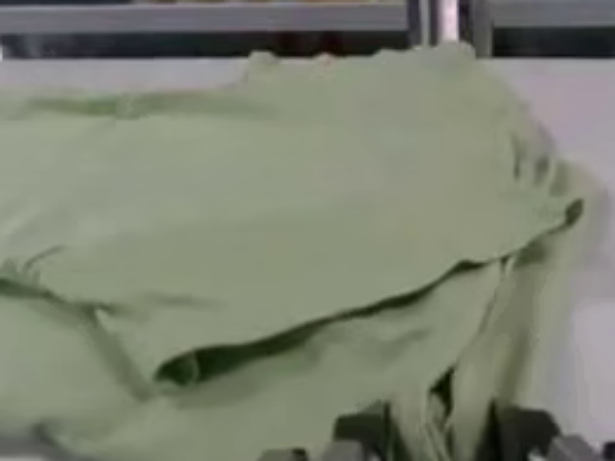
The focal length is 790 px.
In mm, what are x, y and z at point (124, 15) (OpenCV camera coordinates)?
(-262, -315, 1218)

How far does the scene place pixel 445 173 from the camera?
15.86 inches

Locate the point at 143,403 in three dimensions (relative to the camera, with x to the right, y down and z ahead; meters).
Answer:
(-0.056, 0.060, 0.281)

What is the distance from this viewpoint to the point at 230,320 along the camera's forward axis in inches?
12.05

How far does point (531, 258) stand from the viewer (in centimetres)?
32.9

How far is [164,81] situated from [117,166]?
0.163 metres

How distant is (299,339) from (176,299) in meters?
0.056

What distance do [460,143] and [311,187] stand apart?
3.50 inches

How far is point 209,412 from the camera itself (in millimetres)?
280

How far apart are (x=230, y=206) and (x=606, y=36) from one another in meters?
0.991

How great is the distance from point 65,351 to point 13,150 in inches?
9.13

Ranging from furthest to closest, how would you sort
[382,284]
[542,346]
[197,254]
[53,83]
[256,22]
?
1. [256,22]
2. [53,83]
3. [197,254]
4. [382,284]
5. [542,346]

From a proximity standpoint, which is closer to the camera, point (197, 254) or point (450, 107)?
point (197, 254)

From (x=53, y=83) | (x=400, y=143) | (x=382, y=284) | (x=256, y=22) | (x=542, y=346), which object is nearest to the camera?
(x=542, y=346)

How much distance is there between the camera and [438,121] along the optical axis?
462mm

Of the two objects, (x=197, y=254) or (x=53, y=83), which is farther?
(x=53, y=83)

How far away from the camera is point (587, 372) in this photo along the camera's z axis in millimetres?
266

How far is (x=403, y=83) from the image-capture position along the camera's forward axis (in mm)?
517

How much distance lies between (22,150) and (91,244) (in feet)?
0.512

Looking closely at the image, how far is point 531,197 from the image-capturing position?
1.202 feet

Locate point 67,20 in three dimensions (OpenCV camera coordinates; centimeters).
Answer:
(-35.2, -31.4, 125.5)

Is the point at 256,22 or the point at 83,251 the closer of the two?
the point at 83,251

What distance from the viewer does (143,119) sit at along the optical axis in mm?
526
